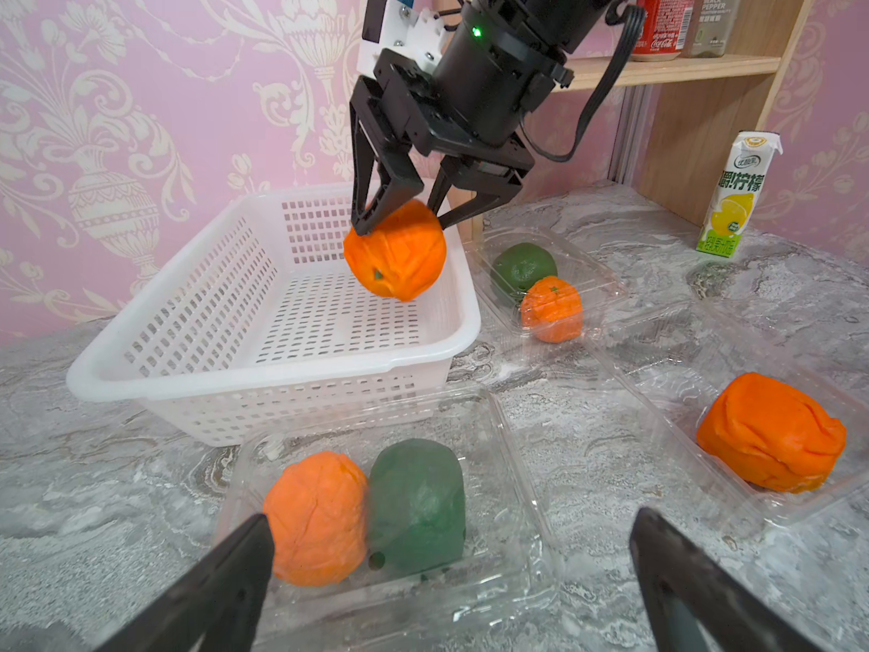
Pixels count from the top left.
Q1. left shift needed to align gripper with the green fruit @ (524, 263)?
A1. no

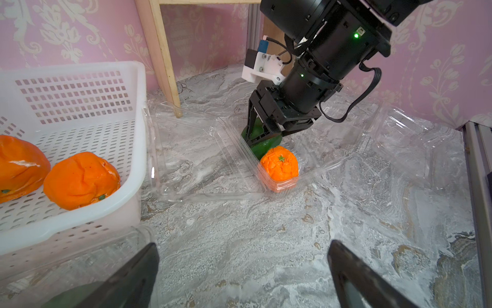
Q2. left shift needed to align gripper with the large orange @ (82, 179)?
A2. yes

